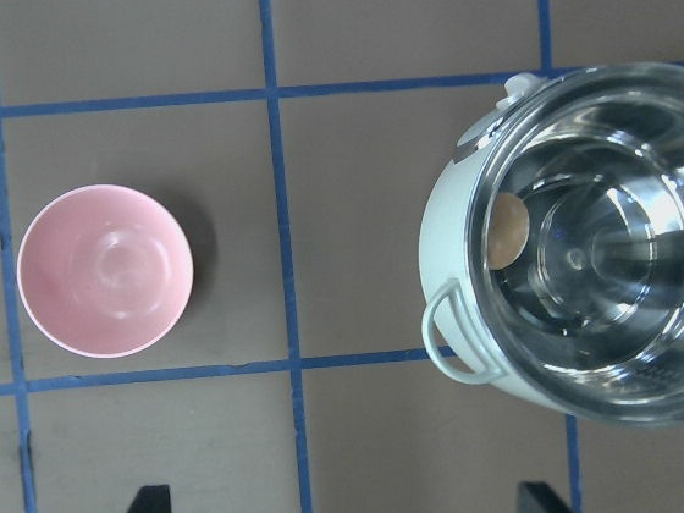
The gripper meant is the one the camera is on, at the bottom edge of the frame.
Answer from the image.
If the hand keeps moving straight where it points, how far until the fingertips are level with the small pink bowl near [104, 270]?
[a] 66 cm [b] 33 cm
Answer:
[b] 33 cm
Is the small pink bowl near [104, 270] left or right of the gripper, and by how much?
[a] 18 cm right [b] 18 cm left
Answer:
[b] 18 cm left
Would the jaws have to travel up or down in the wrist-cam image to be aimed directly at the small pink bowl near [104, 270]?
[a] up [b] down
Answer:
[a] up
